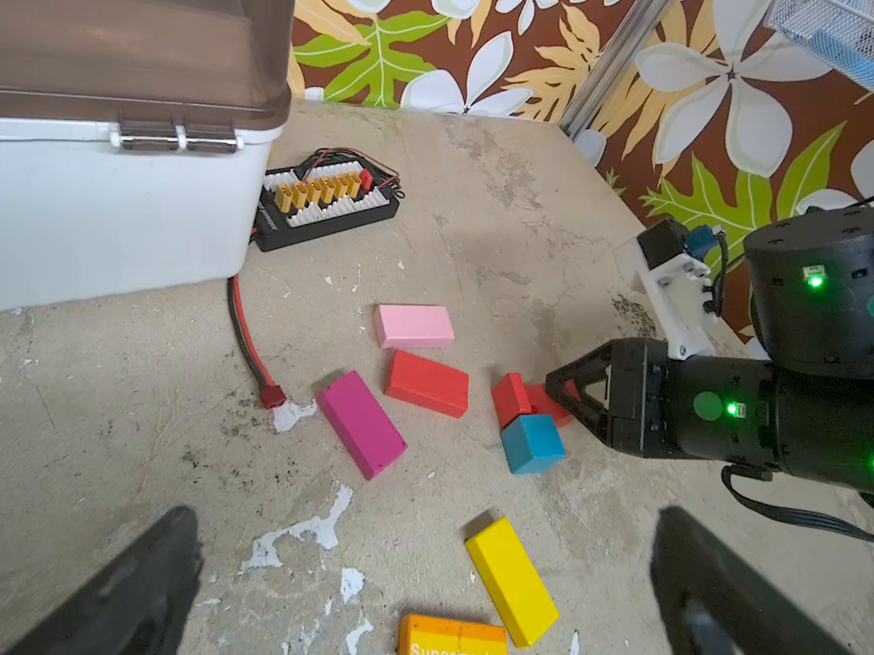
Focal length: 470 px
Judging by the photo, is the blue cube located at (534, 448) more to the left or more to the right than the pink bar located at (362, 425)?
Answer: right
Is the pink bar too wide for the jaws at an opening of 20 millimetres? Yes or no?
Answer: yes
